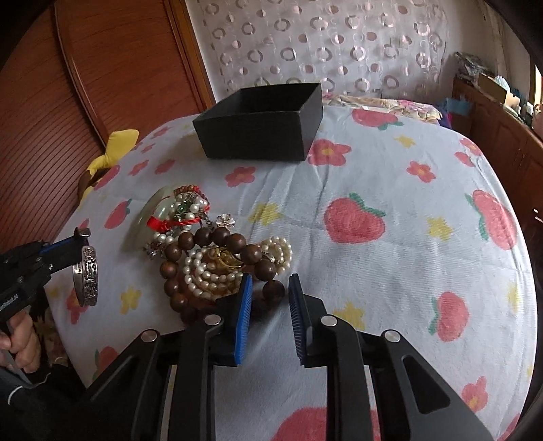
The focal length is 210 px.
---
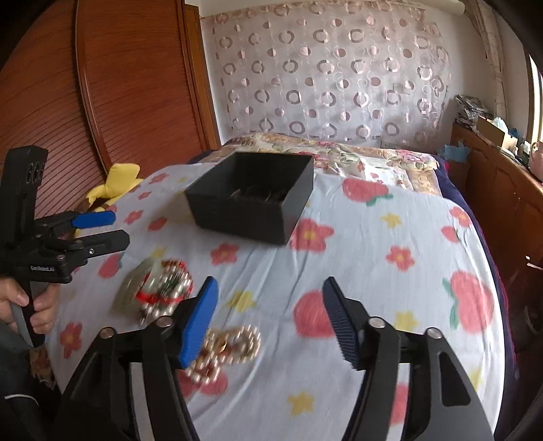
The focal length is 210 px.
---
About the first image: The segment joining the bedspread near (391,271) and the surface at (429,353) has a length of 6.3 centimeters.
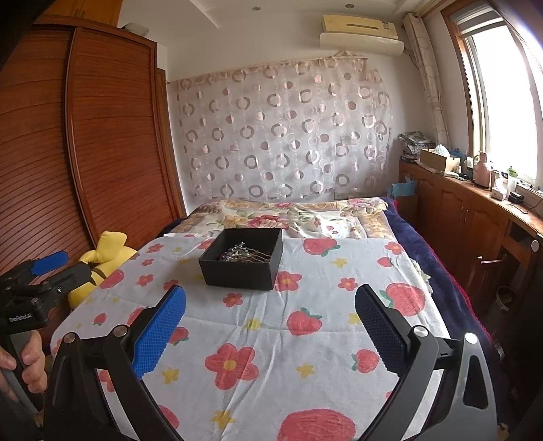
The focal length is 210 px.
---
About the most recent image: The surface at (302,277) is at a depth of 36.6 centimeters.
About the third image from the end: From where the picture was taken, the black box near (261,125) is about 18.7 centimeters away.
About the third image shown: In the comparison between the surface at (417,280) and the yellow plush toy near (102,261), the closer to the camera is the surface at (417,280).
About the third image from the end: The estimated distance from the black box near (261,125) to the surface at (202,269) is 14.3 centimeters.
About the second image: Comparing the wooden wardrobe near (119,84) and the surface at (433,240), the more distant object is the wooden wardrobe near (119,84).
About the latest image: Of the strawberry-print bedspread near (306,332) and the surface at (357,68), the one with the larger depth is the surface at (357,68).
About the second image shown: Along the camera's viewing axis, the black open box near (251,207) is 20.6 centimeters out.
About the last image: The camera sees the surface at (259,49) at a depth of 157.4 centimeters.
